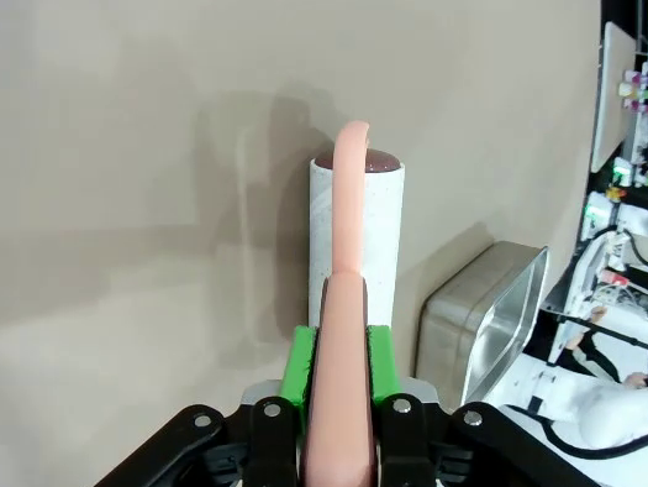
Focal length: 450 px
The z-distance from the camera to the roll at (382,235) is 0.196 m.
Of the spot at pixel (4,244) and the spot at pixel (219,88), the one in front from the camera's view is the spot at pixel (4,244).
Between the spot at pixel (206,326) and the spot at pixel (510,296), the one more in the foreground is the spot at pixel (206,326).
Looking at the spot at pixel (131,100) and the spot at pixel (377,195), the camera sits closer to the spot at pixel (131,100).
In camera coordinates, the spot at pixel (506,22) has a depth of 0.347 m.
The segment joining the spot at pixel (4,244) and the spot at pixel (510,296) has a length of 0.470 m.
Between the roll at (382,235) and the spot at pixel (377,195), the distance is 0.019 m.
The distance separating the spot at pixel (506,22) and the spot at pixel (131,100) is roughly 0.343 m.
